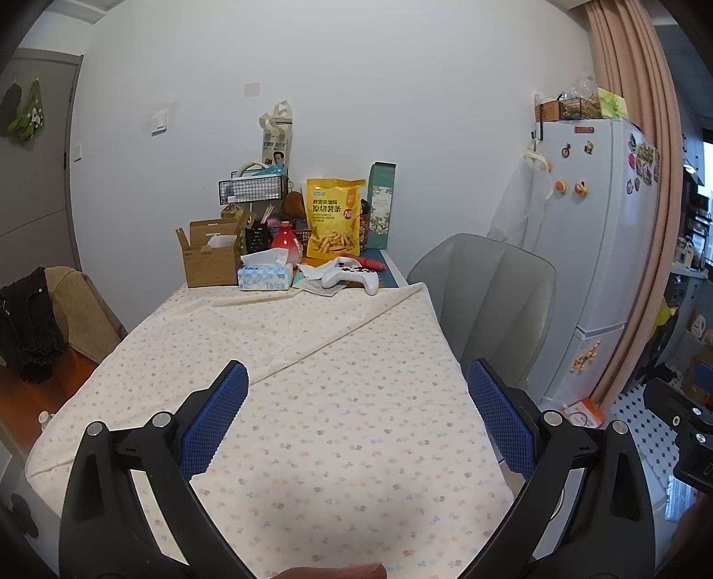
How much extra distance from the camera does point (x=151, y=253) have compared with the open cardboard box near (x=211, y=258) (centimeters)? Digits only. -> 43.4
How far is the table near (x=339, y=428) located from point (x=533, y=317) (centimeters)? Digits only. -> 51.7
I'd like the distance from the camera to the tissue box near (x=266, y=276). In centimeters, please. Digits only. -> 69.4
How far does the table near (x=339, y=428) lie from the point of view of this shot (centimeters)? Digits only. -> 34.3
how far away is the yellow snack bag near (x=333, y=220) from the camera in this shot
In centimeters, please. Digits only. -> 93.7
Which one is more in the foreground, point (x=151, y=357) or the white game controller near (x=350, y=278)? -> point (x=151, y=357)
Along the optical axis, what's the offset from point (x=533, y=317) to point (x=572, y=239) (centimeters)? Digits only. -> 32.1
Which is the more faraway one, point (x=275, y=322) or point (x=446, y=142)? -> point (x=446, y=142)
